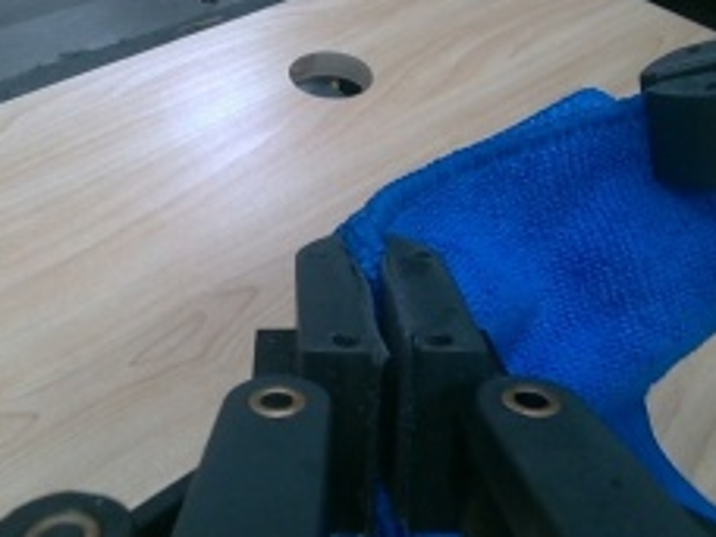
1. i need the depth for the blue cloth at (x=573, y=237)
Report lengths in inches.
5.7 inches
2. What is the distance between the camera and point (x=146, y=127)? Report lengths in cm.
35.1 centimetres
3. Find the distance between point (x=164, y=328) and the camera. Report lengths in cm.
26.9 centimetres
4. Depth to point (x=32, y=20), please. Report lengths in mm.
1439 millimetres
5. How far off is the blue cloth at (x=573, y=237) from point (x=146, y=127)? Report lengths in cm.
26.7 centimetres
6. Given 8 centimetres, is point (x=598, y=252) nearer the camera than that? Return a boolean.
false
